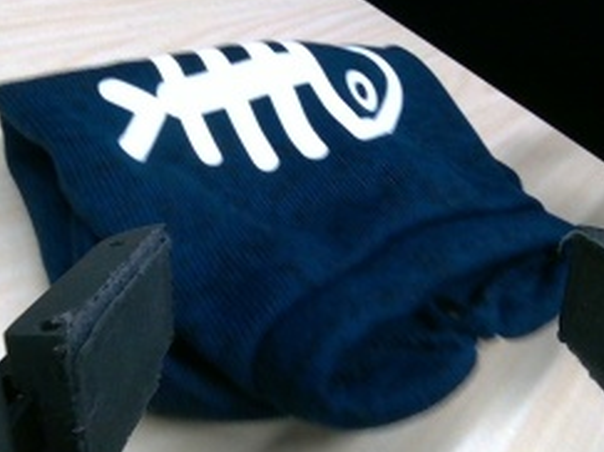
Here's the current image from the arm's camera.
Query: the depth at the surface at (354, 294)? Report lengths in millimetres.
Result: Depth: 155 millimeters.
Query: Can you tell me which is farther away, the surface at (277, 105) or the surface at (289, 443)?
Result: I think the surface at (277, 105).
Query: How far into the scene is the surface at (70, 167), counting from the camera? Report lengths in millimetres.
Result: Roughly 161 millimeters from the viewpoint.
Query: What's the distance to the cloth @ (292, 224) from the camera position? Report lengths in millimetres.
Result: Estimated at 187 millimeters.
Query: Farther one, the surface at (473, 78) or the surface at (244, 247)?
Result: Probably the surface at (473, 78).
